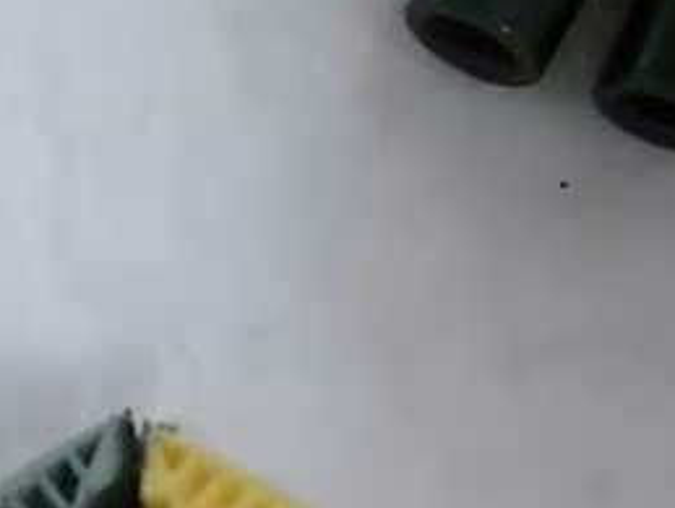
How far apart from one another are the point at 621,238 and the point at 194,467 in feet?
0.195

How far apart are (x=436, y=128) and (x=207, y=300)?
0.116 ft

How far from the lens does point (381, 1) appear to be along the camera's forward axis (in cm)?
14.9

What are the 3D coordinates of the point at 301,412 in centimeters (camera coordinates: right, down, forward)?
(-0.4, 1.9, 14.0)

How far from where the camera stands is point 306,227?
144 millimetres

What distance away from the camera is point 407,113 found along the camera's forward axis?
14.7 cm

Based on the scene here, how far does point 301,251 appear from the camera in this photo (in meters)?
0.143

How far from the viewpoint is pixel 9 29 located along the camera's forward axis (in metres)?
0.146

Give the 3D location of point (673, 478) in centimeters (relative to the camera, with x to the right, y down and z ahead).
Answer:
(3.8, 2.6, 14.1)

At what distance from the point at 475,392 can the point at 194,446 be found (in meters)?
0.036

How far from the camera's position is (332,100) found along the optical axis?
0.147 meters

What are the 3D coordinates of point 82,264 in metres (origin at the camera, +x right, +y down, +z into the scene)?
(-0.031, 0.001, 0.141)

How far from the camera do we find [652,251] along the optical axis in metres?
0.146

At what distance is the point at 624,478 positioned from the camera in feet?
0.462

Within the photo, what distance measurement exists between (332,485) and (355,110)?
0.046 m

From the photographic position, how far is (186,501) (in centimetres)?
11.7

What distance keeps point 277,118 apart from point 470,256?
0.095 feet

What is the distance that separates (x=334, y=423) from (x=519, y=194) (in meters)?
0.036
